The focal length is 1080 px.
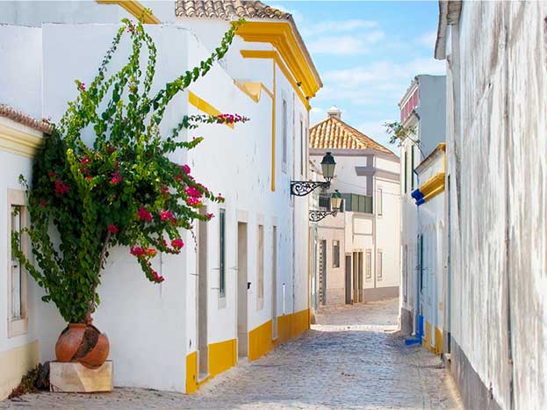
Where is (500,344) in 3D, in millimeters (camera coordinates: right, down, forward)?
(1560, 961, 7451)

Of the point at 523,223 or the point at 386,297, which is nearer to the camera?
the point at 523,223

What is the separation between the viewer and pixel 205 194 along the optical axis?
11.8m

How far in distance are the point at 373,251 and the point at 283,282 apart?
2679 centimetres

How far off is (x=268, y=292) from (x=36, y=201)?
9285 mm

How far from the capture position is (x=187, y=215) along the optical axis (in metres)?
11.6

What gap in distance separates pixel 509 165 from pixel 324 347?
1498 cm

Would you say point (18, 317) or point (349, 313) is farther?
point (349, 313)

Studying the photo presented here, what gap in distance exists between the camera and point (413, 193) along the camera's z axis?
2398 cm

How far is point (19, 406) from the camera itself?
10036 mm

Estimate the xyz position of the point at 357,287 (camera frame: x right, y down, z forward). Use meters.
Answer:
(3.61, 3.53, 46.37)

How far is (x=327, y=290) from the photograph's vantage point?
41.7 meters

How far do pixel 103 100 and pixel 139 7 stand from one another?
5543 millimetres

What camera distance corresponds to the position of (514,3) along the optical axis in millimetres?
6168

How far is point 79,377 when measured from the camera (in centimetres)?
1101

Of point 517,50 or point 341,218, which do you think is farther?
point 341,218

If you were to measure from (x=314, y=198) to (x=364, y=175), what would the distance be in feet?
37.8

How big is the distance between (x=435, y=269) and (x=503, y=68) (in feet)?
41.5

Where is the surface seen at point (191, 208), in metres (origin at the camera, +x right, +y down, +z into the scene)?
(-0.99, 0.04, 13.10)

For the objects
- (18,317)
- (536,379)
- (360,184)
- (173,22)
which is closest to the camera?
(536,379)

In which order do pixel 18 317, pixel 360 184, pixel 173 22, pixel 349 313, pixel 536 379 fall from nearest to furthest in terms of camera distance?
1. pixel 536 379
2. pixel 18 317
3. pixel 173 22
4. pixel 349 313
5. pixel 360 184

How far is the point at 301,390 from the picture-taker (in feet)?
44.2

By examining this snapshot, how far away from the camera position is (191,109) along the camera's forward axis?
12.4 metres
